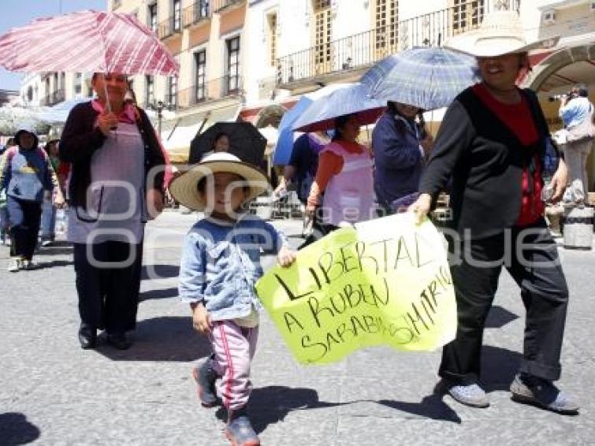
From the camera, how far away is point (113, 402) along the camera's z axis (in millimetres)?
3148

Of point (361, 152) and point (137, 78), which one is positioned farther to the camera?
point (137, 78)

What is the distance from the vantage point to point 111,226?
420cm

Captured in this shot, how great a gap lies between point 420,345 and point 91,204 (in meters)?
2.31

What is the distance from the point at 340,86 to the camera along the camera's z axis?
233 inches

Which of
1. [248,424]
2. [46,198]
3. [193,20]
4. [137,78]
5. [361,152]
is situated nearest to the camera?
[248,424]

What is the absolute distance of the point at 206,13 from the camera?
28306 mm

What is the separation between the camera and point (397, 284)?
2922mm

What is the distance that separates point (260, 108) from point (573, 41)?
12.3 m

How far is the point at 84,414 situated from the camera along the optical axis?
9.79 ft

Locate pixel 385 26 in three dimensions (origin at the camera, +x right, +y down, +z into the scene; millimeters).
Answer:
(2480, -5522, 18569)

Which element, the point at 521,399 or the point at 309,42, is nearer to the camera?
the point at 521,399

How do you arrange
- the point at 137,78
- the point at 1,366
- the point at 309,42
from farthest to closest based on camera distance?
1. the point at 137,78
2. the point at 309,42
3. the point at 1,366

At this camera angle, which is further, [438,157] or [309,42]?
[309,42]

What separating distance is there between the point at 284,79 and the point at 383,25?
4.79m

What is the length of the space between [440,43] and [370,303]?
47.4ft

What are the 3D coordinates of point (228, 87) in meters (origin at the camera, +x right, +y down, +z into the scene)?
(-2.79, -5.48, 26.77)

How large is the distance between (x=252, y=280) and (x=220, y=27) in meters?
25.6

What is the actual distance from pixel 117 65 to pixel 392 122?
5.58ft

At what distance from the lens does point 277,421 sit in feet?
9.61

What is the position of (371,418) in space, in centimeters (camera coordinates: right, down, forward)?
(33, 87, 292)

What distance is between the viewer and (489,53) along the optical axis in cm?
299

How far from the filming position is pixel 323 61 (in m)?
21.4
